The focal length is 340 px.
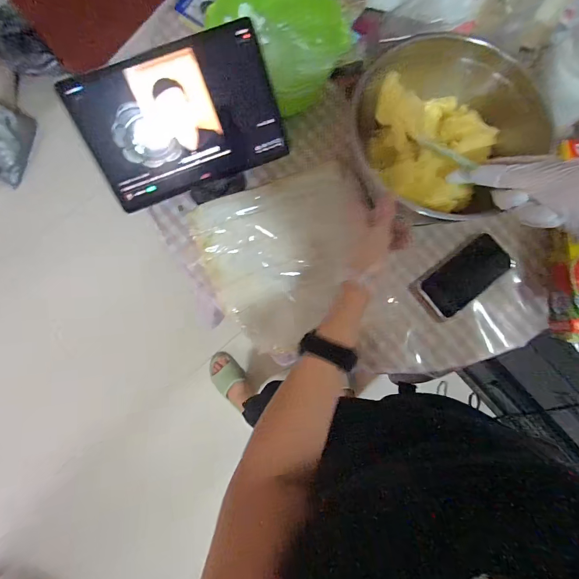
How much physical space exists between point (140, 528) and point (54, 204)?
1.379 metres

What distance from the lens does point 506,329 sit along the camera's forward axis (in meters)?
0.542

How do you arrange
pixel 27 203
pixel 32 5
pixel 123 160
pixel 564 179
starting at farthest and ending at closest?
pixel 27 203
pixel 32 5
pixel 123 160
pixel 564 179

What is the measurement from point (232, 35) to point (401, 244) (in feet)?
1.096

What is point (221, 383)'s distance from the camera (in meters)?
1.163

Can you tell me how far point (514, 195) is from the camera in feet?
1.176

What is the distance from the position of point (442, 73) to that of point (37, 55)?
1.382 metres

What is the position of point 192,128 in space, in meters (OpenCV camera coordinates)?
(-0.131, -0.217, 0.453)

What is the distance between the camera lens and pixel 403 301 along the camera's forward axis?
551 millimetres

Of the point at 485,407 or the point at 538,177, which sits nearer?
the point at 538,177

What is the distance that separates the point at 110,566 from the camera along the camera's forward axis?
4.122ft

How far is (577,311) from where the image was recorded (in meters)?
0.497

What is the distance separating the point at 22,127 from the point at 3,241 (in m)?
0.484

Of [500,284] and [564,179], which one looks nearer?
[564,179]

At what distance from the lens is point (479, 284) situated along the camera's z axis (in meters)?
0.543

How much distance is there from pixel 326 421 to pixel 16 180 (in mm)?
1554

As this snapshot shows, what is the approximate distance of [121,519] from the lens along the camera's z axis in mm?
1368

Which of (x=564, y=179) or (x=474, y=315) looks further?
(x=474, y=315)

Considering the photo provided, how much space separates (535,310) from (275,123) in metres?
0.513

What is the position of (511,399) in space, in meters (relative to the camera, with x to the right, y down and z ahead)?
(0.676, 0.334, 1.025)

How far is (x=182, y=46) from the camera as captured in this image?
41.0 centimetres

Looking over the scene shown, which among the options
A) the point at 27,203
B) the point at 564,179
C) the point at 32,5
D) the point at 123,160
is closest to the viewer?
the point at 564,179

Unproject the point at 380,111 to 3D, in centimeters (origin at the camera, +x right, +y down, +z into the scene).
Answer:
(11.7, -22.8, 43.3)
